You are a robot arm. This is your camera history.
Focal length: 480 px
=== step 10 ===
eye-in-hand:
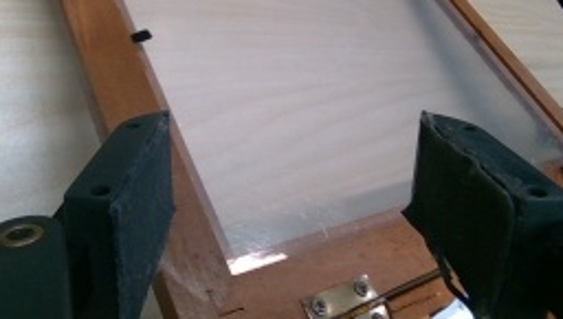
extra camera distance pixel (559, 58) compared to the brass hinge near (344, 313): 31cm.
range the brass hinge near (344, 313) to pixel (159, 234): 6cm.
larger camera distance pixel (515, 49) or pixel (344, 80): Pixel (515, 49).
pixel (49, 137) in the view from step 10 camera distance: 15cm.
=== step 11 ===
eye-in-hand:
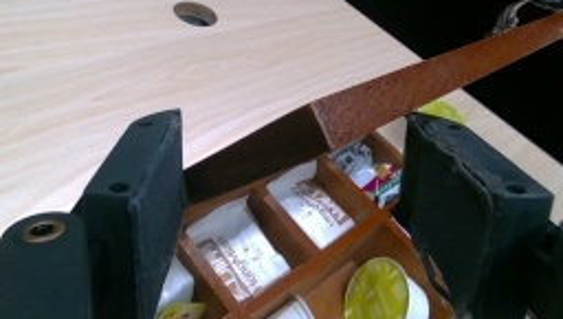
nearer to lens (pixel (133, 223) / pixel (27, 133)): Pixel (133, 223).
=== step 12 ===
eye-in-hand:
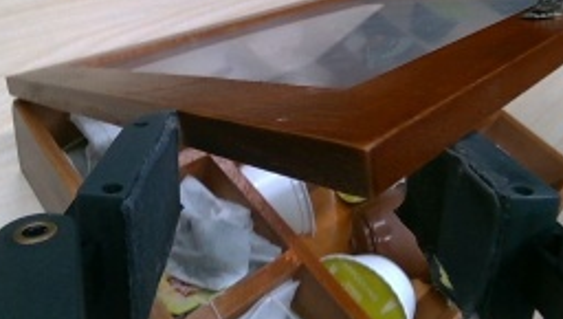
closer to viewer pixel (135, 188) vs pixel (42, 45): Pixel (135, 188).
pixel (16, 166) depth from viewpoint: 24cm.
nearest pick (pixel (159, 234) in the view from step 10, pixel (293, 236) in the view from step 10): Pixel (159, 234) in the view from step 10.
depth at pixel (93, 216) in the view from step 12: 7cm.
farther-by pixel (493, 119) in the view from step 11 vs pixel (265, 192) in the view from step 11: 27cm.
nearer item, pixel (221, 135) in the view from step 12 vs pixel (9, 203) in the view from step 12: Pixel (221, 135) in the view from step 12.
